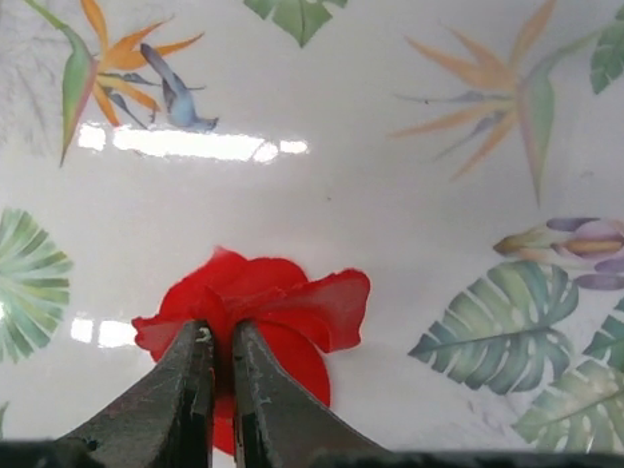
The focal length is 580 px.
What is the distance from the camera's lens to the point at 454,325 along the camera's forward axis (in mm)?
250

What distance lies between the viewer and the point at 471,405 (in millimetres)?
254

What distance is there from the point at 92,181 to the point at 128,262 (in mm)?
38

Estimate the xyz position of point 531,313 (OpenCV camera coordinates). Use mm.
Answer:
(89, 33, 250)

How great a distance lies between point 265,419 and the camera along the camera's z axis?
85 millimetres

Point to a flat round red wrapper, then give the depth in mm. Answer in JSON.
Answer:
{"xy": [309, 365], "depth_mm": 246}

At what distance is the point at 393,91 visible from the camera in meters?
0.24

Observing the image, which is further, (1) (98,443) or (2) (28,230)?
(2) (28,230)

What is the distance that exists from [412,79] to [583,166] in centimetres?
7.6

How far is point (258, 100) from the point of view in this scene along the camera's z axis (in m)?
0.24

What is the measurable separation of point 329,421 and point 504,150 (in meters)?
0.18

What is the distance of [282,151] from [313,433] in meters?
0.17

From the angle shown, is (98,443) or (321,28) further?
(321,28)

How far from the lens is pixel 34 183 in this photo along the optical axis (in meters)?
0.24

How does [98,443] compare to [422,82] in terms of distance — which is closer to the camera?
[98,443]

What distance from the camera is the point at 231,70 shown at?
236 millimetres

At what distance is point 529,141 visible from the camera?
0.24 m

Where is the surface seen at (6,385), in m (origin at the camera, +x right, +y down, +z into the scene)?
(-0.142, 0.071, 0.250)
